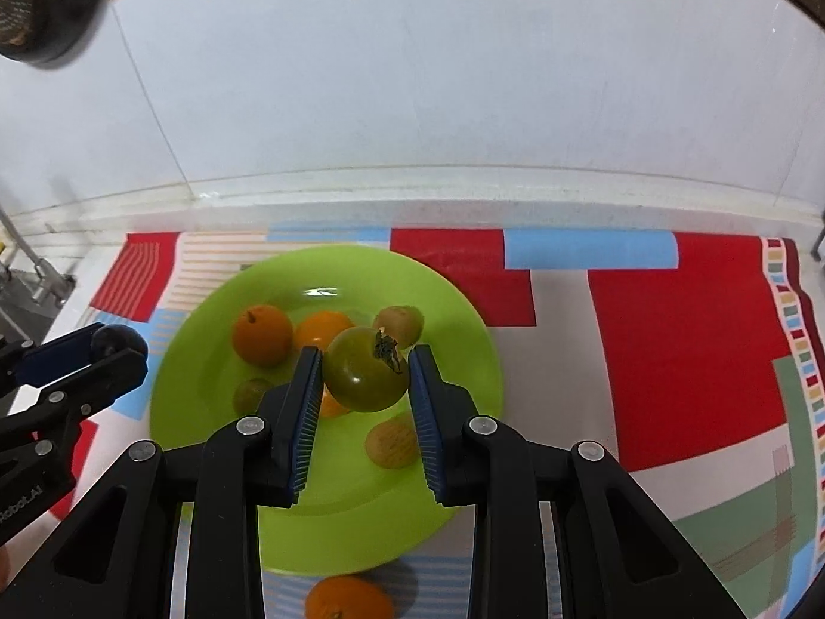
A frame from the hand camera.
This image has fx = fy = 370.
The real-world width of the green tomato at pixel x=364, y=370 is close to 2.4 centimeters.
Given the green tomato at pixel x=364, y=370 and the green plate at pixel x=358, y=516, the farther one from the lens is the green plate.
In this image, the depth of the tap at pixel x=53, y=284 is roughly 32.5 centimeters.
